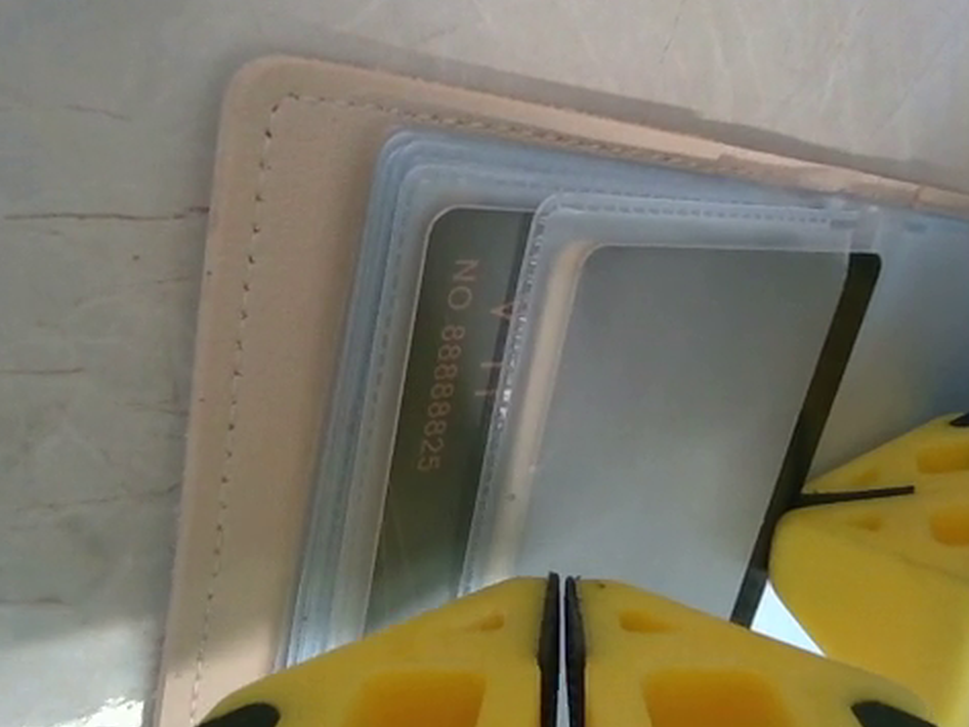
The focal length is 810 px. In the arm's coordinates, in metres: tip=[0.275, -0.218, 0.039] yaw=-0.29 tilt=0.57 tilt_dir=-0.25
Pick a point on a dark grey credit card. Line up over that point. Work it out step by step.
Dark grey credit card: pixel (476, 242)
Going straight down, the gripper lands at: (493, 538)
Offset right in the picture ≈ 0.000 m
Offset up in the picture ≈ 0.042 m
Picture right, in the arm's axes = (cos(yaw), sin(yaw)) = (cos(-0.29), sin(-0.29)) = (0.958, -0.286)
Picture up, in the arm's axes = (-sin(yaw), cos(yaw)) = (0.286, 0.958)
Move = offset right * picture right + offset up * picture up = 0.000 * (0.958, -0.286) + 0.042 * (0.286, 0.958) = (0.012, 0.040) m
New position = tip + move = (0.275, -0.218) + (0.012, 0.040) = (0.287, -0.178) m
Distance to move = sqrt(0.012^2 + 0.040^2) = 0.042 m
Lined up before moving (within 0.02 m)? 0.042 >= 0.02, so no
